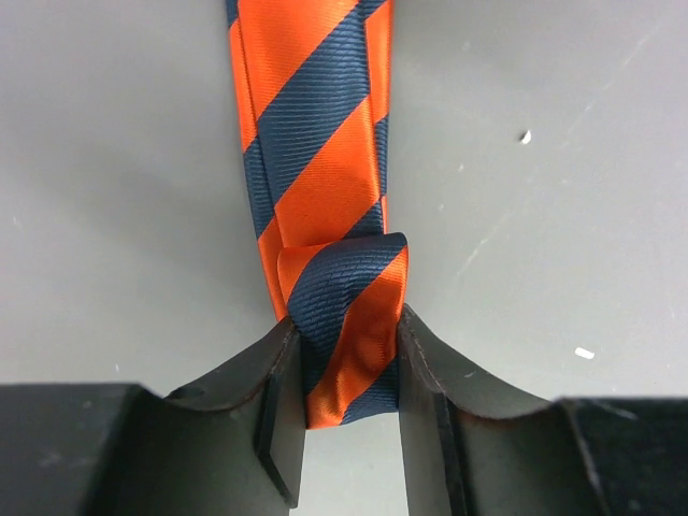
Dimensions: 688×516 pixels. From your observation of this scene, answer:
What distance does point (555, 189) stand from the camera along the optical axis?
0.14 m

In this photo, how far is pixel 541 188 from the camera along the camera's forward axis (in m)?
0.14

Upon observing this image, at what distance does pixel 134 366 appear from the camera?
16.2 centimetres

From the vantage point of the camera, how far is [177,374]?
0.16 m

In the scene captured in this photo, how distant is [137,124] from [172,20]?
0.03 m

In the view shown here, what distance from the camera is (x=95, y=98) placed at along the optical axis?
127 mm

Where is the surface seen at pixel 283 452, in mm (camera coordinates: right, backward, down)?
(-15, -94, 44)

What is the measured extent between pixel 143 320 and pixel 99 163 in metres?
0.06

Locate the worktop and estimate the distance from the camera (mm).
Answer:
[108, 161], 134 mm

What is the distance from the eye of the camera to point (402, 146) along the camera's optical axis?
0.14 m

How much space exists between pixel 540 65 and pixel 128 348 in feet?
0.57

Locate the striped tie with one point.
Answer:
[321, 161]

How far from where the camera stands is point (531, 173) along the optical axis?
0.458 feet

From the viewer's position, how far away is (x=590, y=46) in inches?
4.96

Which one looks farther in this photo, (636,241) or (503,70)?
(636,241)

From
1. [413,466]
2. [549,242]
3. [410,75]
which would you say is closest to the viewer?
[413,466]

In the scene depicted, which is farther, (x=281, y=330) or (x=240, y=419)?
(x=281, y=330)

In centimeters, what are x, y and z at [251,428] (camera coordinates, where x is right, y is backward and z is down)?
(-1.6, -6.7, 2.7)
